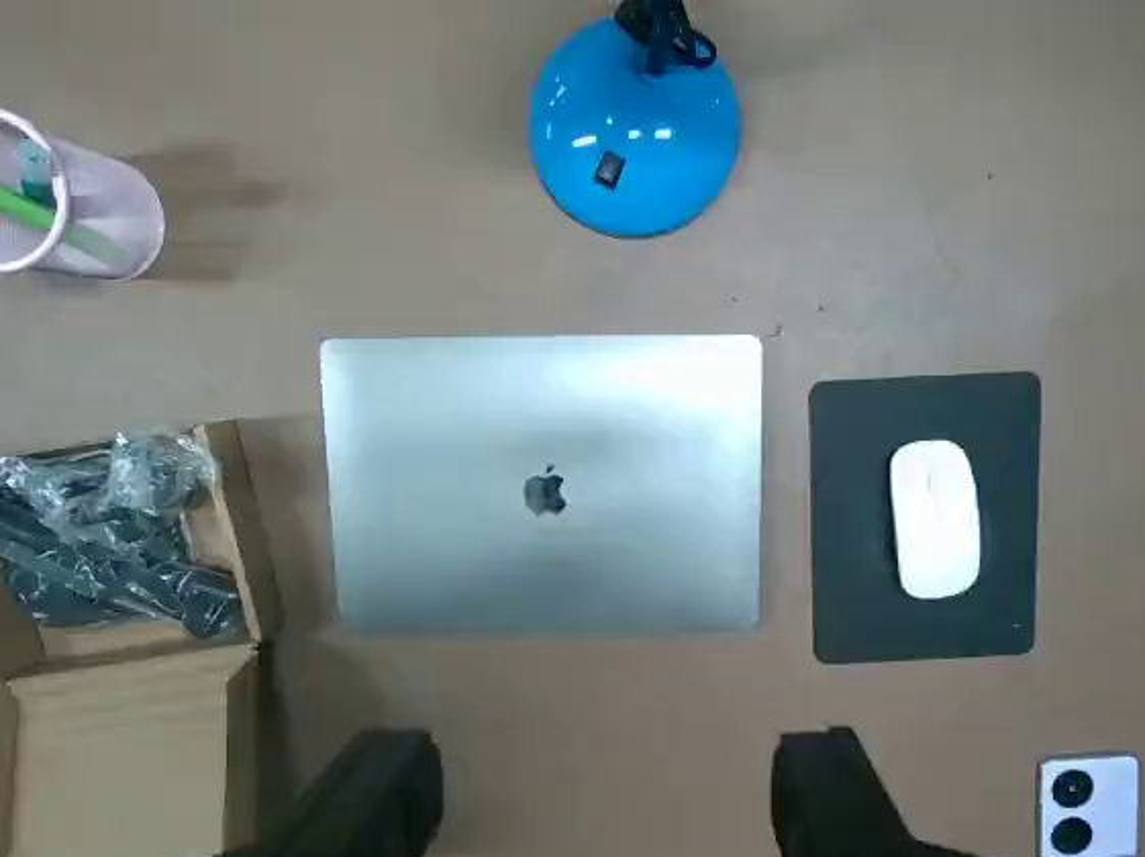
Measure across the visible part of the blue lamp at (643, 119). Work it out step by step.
Actual size ≈ 14.0 cm
Edge pixels: (541, 183), (725, 70)
Apparent size = √((725 - 541)² + (183 - 70)²) = 216 px
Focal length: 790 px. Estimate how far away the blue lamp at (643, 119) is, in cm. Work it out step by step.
Depth = focal length · actual size / apparent size = 790 · 14.0 / 216 = 51.2 cm
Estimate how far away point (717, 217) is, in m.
0.533
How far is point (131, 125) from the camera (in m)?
0.524
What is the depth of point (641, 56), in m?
0.502
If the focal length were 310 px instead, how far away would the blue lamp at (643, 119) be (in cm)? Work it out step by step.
Depth = focal length · actual size / apparent size = 310 · 14.0 / 216 = 20.1 cm
